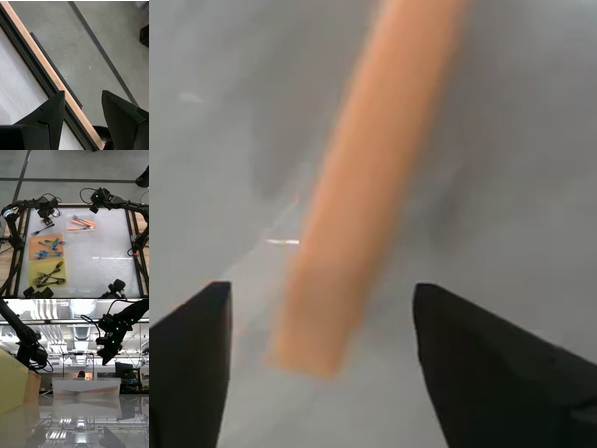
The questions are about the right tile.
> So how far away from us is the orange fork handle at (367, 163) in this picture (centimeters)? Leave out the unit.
10.9
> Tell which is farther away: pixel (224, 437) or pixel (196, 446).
pixel (224, 437)
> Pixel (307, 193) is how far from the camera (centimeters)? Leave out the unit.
11.5
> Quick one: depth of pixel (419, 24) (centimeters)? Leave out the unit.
9.4
